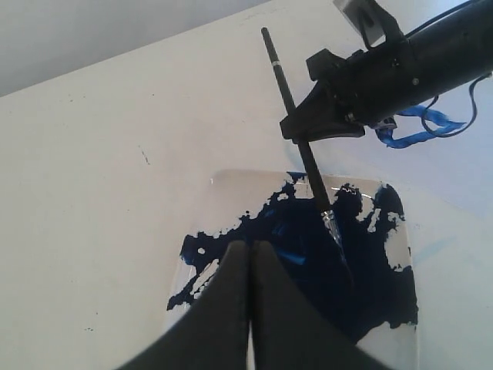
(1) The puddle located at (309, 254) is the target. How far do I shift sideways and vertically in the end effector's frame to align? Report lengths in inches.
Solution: 2.7 in to the right; 6.5 in down
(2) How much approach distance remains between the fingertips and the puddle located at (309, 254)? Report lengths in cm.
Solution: about 25.7 cm
